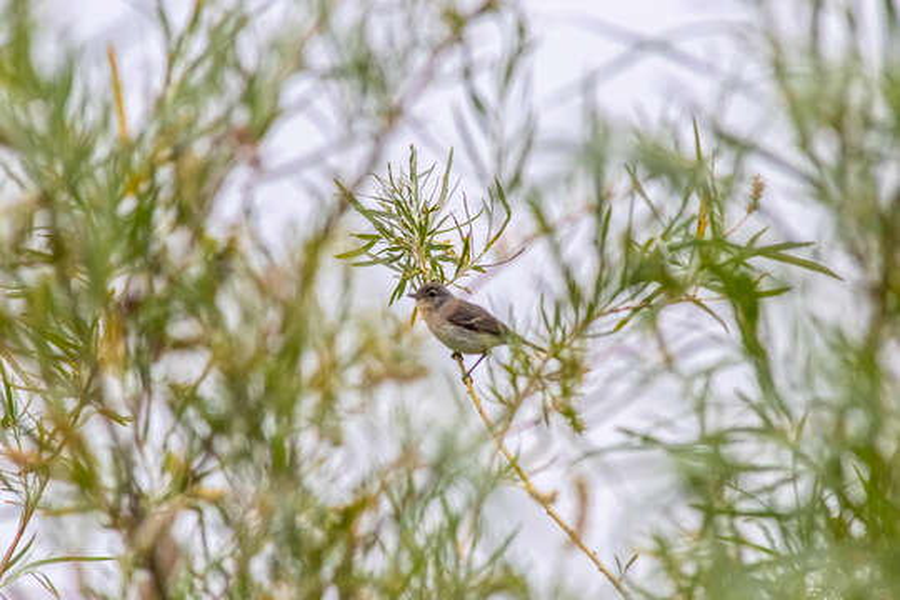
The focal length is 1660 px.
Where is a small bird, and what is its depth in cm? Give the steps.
Pixel: (460, 322)
Edge pixels: (407, 294), (529, 344)
Size in pixels = sqrt((529 - 407)^2 + (344 - 294)^2) = 132 px
Physical size ≈ 11.5 cm
Depth = focal length * physical size / size in pixels = 1660 * 11.5 / 132 = 144.6 cm
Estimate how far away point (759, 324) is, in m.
0.692
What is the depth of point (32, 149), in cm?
79.4
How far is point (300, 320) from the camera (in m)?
0.804
